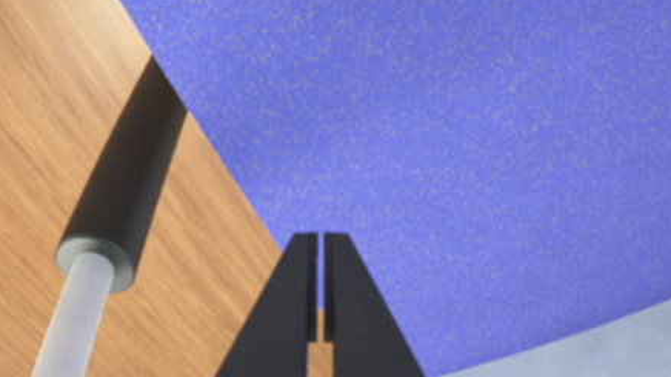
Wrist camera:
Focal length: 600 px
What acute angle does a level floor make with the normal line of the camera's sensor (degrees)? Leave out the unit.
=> 52
